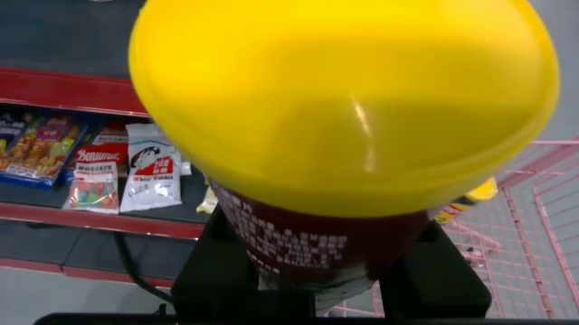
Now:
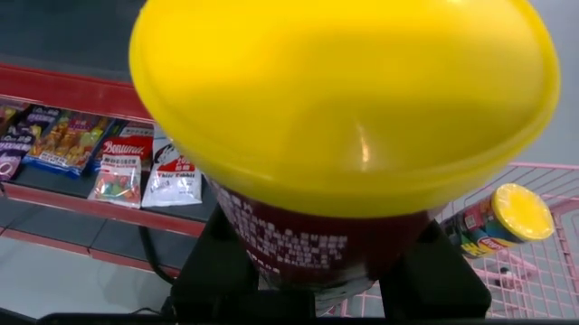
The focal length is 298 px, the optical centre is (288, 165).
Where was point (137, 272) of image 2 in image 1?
[117, 285]
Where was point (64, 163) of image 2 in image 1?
[34, 175]
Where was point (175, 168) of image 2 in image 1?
[153, 171]
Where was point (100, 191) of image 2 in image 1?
[76, 200]
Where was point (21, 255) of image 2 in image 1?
out of view
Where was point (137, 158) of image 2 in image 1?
[112, 164]
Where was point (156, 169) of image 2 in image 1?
[134, 173]
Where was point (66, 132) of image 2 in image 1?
[34, 143]
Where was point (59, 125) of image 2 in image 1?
[26, 137]
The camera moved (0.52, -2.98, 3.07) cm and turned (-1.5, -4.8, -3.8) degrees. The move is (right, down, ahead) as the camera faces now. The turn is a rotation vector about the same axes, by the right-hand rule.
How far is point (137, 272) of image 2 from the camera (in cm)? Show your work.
In image 1: (117, 285)
Lens distortion: small
With the camera's turn undone = (117, 285) rotated by (1.5, 4.8, 3.8) degrees = (143, 261)
Disparity in y = 261 − 272 = -11 px
Pixels from centre = 261 − 165 = 96 px
Depth = (focal length × move down − pixels from centre × move ahead) ÷ disparity = (298 × (-2.98) − 96 × 3.07) ÷ (-11) = (-888.04 − 294.72) ÷ (-11) = -1182.76 ÷ (-11) = 107.5 cm
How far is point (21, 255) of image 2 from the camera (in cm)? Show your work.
In image 1: out of view, so can't triangulate
Depth ≈ 111.7 cm
